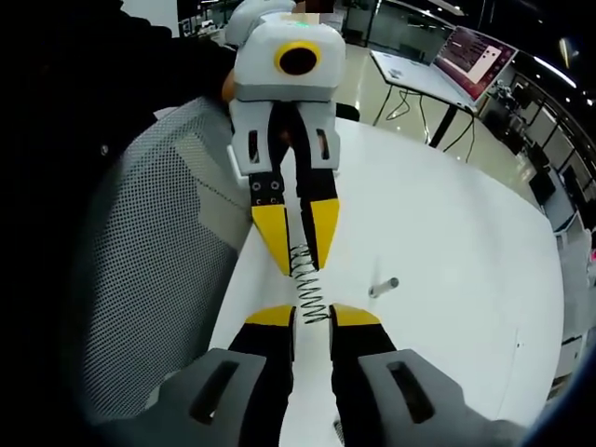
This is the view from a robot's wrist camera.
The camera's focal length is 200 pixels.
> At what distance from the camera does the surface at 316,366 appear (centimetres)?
Roughly 18.4 centimetres
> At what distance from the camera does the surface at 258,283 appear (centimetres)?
Roughly 23.5 centimetres
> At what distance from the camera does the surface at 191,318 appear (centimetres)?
Roughly 20.7 centimetres
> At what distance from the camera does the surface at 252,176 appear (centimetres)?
Roughly 12.5 centimetres
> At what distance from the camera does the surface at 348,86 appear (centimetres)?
Roughly 208.6 centimetres
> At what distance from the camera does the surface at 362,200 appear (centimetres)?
Roughly 31.0 centimetres
